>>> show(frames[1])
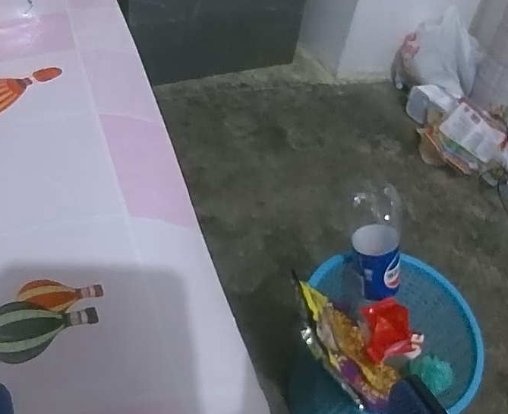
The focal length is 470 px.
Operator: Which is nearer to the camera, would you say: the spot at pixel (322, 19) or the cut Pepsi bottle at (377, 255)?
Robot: The cut Pepsi bottle at (377, 255)
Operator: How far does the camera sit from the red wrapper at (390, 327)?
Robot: Approx. 55.8 cm
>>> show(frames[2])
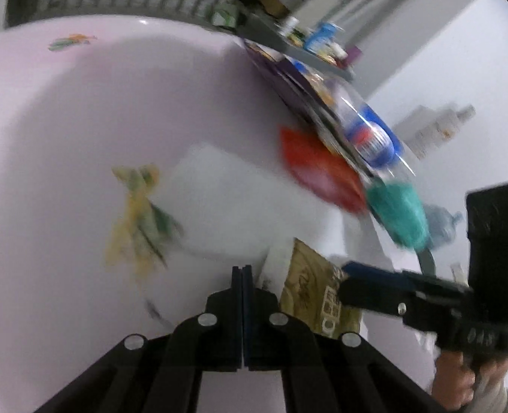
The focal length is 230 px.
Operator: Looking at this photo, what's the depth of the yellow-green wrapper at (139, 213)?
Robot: Approx. 11.7 cm
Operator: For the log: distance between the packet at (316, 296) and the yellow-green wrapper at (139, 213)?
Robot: Approx. 12.2 cm
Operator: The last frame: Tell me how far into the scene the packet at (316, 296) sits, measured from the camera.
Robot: Approx. 14.3 cm
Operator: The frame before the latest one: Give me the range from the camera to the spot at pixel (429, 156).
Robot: Approx. 123.9 cm
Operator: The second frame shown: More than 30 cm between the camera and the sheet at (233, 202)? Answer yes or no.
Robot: No
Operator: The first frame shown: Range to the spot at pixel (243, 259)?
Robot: Approx. 83.4 cm
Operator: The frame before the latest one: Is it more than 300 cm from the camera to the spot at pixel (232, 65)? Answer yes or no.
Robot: No
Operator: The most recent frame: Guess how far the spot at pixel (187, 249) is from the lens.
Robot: Approx. 12.3 cm
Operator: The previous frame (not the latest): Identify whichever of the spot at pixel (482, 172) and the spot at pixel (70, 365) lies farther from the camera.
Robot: The spot at pixel (482, 172)
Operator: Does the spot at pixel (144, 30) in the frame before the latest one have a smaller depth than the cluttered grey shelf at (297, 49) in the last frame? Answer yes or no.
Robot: No
